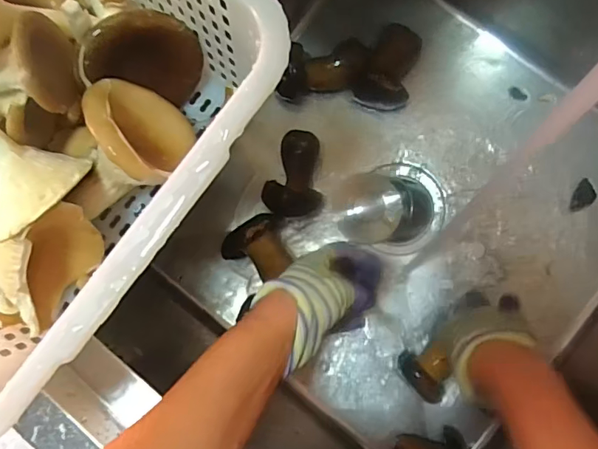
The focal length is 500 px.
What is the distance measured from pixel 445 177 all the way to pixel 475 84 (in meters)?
0.117

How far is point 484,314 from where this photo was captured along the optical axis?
1.677ft

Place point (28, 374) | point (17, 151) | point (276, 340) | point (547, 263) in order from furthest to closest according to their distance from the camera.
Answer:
point (547, 263) → point (276, 340) → point (17, 151) → point (28, 374)

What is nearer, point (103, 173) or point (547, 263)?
point (103, 173)

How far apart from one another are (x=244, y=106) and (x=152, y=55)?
10.5 cm

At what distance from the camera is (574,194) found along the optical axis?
58.6cm

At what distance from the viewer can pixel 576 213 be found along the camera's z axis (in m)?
0.585

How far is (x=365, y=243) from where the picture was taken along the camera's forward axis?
61.0cm

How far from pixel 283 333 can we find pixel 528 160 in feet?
1.304

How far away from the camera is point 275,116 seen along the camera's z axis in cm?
62.7

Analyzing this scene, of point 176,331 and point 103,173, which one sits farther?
point 176,331

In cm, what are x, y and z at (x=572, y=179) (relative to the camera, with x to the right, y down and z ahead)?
(32.0, -5.3, 58.5)

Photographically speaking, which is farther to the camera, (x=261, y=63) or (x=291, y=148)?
(x=291, y=148)

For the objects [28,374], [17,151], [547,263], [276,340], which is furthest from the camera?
[547,263]

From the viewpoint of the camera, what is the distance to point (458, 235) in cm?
59.7

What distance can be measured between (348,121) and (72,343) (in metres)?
0.446

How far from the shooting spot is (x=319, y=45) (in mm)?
636

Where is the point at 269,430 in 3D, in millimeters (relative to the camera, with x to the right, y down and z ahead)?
(-34, 238, 575)

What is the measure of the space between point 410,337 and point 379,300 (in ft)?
0.181

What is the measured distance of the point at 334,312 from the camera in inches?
14.83

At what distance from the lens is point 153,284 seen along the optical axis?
1.977 ft

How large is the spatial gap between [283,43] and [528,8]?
0.450m

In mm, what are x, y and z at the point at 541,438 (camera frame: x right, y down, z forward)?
(162, 143, 333)
